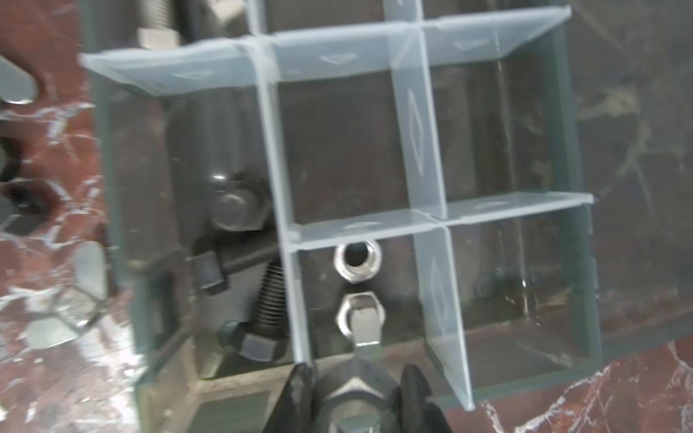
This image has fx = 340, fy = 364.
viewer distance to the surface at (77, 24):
17 centimeters
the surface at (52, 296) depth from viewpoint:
18 centimeters
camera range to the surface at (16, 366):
18 centimeters
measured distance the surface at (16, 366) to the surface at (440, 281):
21 centimeters
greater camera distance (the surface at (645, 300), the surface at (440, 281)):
the surface at (645, 300)
